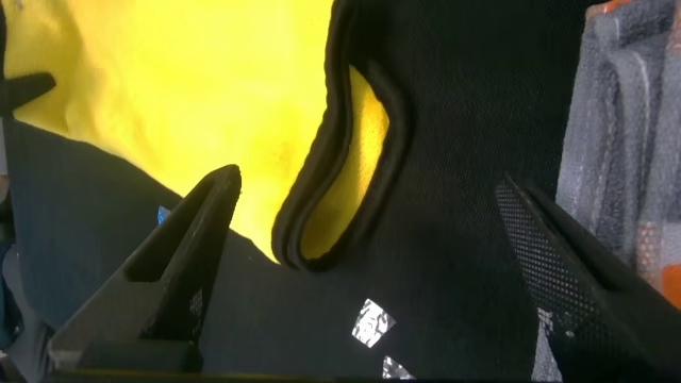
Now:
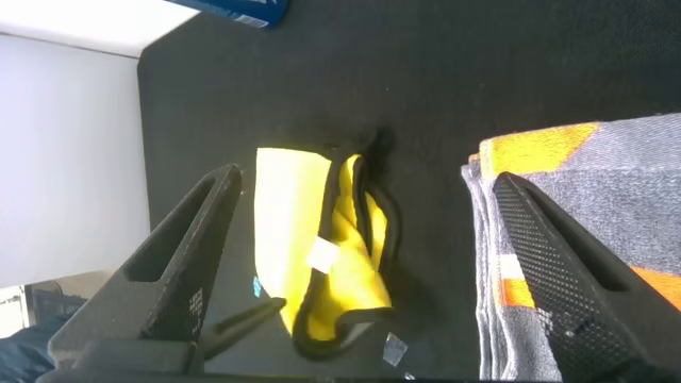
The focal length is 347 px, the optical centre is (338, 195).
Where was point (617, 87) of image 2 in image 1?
out of view
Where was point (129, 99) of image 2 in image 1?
out of view
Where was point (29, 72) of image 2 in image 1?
out of view
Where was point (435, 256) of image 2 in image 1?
[467, 186]
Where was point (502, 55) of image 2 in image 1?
out of view
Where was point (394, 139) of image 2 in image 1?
out of view
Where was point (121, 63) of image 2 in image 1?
out of view
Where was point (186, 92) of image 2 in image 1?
out of view
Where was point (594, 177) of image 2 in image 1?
out of view
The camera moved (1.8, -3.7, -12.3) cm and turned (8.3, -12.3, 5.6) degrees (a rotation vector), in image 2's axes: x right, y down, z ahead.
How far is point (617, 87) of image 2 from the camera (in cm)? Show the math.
Same point in image 1: out of view, so can't triangulate
Depth by eye ~ 18.6 cm
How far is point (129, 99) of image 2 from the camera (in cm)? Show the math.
Same point in image 1: out of view, so can't triangulate
Depth by eye ~ 63.8 cm
